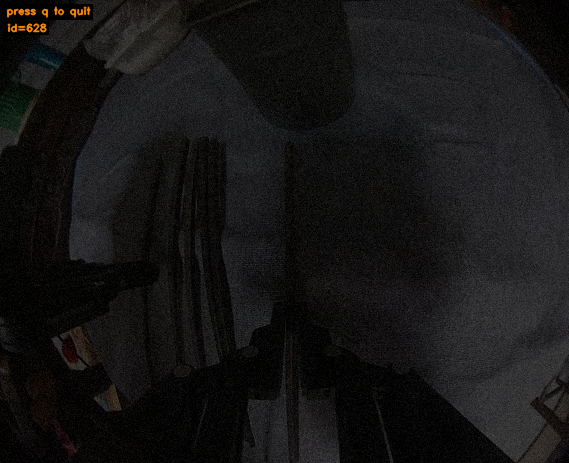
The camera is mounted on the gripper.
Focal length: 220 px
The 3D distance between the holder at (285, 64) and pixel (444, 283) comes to 140 millimeters.
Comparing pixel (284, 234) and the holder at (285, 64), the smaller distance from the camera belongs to the holder at (285, 64).
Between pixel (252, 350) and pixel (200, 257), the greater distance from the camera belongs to pixel (200, 257).
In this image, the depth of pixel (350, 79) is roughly 98 millimeters.
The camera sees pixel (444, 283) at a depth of 99 millimeters.
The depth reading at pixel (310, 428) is 119 millimeters.
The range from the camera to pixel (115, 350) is 196 millimeters.
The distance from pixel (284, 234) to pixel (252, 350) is 73 millimeters.
